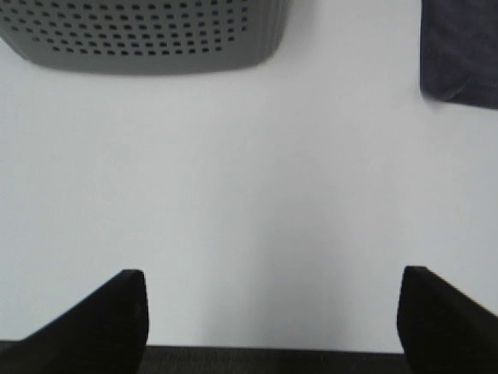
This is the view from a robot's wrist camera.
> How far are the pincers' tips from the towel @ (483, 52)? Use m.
0.370 metres from the fingertips.
